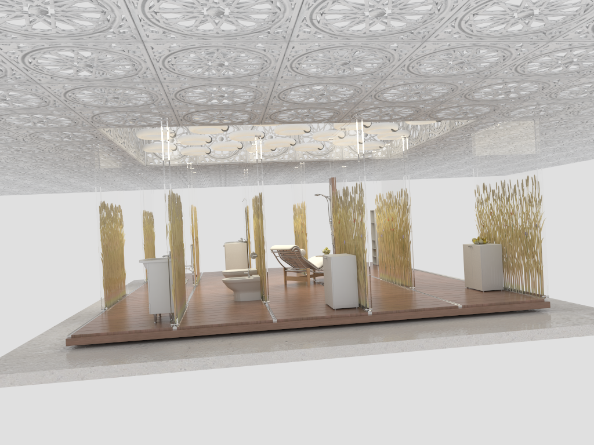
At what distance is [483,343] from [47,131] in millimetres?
6801

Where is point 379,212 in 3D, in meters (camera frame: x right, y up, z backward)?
(1.62, 0.20, -10.17)

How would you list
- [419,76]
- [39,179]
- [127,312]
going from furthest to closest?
[39,179], [127,312], [419,76]

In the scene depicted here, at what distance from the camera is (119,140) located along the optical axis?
9434 mm

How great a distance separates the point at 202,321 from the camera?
264 inches

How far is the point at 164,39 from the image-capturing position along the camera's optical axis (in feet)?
14.0

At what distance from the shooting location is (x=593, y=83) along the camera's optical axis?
6.49 m

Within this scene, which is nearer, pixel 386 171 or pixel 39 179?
pixel 386 171

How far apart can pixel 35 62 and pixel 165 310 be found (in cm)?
337

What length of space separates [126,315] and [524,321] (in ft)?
17.8

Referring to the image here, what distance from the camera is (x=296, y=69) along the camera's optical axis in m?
5.30

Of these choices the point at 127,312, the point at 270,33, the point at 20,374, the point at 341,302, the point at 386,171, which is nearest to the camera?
the point at 270,33

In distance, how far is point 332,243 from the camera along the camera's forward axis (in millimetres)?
13847

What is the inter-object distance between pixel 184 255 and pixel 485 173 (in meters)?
5.03

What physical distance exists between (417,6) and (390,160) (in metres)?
5.52

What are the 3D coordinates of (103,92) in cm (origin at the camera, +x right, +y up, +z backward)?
(-219, 147, -583)

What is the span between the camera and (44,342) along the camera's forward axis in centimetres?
669

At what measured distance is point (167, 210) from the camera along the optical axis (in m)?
6.53

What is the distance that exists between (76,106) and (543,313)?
21.8 ft

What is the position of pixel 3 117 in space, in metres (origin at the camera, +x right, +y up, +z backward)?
(-3.85, 1.38, -6.73)

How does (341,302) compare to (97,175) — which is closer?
(341,302)

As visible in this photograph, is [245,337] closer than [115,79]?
No

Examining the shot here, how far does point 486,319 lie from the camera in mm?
6703
